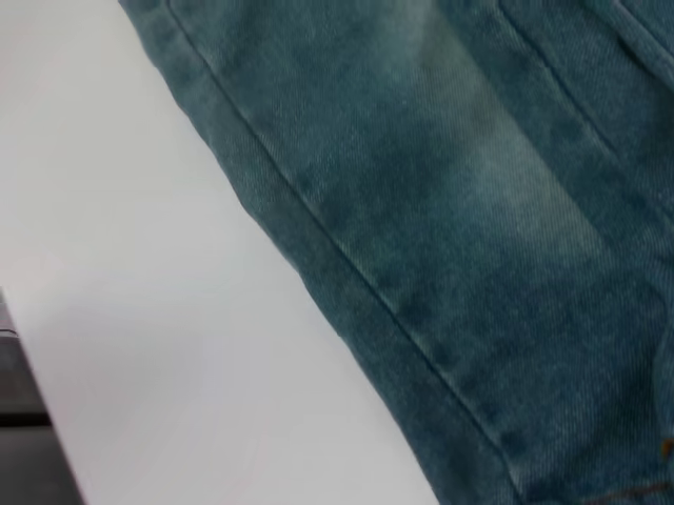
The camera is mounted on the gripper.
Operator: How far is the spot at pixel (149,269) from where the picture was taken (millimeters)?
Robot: 278mm
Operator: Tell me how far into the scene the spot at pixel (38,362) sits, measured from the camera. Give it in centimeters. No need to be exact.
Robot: 29cm
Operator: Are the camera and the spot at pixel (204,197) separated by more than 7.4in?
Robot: Yes
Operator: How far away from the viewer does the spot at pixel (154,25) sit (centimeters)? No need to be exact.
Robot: 30cm
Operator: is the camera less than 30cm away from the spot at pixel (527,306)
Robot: Yes
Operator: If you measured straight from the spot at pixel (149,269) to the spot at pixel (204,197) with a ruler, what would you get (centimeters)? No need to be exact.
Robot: 4cm
